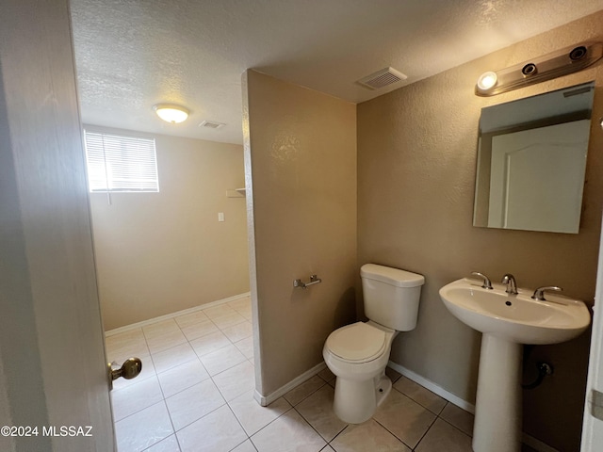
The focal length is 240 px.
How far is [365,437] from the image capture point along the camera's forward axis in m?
1.42

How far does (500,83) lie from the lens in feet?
4.33

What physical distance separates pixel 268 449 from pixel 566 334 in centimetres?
154

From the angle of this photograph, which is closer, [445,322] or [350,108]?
[445,322]

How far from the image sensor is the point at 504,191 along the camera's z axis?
1360 mm

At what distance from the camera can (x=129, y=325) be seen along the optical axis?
267 centimetres

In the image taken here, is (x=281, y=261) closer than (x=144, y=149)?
Yes

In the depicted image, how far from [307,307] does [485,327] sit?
3.62 ft

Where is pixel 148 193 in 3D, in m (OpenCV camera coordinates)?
(-1.70, -0.36, 2.71)

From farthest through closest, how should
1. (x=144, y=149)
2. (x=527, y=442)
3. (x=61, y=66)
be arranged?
(x=144, y=149)
(x=527, y=442)
(x=61, y=66)

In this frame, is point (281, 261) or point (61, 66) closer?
point (61, 66)

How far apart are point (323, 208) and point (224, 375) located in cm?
156

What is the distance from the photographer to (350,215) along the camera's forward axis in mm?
2088

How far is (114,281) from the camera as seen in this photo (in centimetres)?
256

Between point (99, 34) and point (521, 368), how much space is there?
8.44 feet

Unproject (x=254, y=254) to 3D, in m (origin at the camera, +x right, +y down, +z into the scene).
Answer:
(-0.30, 0.19, 1.57)

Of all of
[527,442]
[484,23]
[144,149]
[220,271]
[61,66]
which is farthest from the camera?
[220,271]

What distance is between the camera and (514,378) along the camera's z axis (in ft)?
3.92

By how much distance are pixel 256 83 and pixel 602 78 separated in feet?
5.49

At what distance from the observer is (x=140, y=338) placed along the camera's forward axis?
2510 millimetres

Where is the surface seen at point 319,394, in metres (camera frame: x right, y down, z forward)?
(0.13, 1.21, 1.75)

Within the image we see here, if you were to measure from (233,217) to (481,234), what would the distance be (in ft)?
9.18

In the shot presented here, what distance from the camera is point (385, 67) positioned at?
148cm
